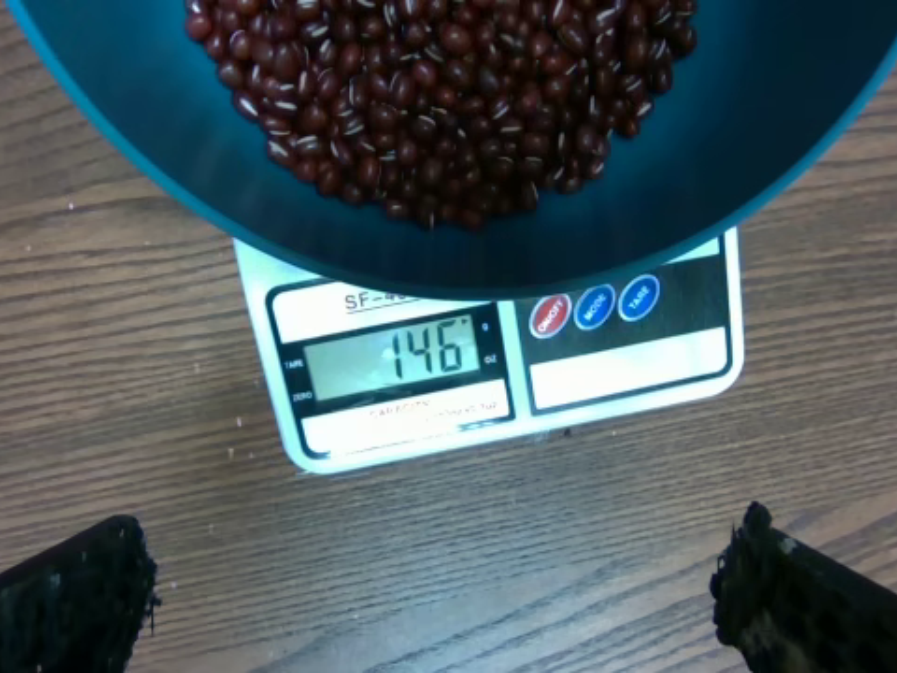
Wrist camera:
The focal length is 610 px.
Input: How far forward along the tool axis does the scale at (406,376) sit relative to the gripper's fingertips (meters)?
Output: 0.095
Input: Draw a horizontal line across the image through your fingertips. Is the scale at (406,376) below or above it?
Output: above
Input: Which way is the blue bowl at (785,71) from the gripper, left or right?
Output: right
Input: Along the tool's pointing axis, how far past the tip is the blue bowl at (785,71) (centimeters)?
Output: 6.5
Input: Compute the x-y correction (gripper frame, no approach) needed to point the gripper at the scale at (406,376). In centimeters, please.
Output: left 1.3 / down 2.2
